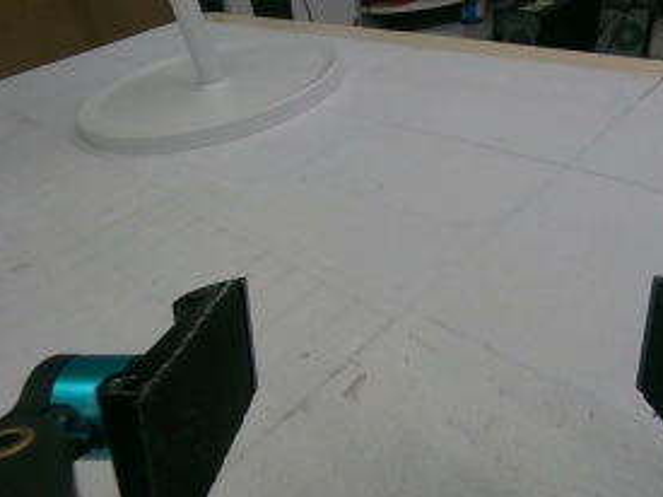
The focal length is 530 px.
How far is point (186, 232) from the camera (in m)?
0.265
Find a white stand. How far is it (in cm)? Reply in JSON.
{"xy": [177, 107], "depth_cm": 38.2}
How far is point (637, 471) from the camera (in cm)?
13.8
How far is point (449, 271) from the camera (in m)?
0.213
